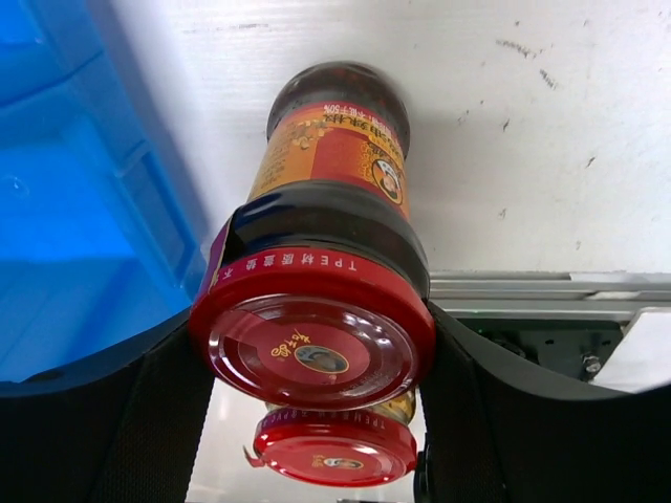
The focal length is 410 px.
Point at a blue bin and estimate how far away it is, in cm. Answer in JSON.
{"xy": [101, 259], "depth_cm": 28.7}
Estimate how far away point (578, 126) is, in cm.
19.6
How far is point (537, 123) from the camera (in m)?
0.197
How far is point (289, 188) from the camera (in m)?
0.114
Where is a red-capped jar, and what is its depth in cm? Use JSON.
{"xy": [310, 319], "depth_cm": 9.9}
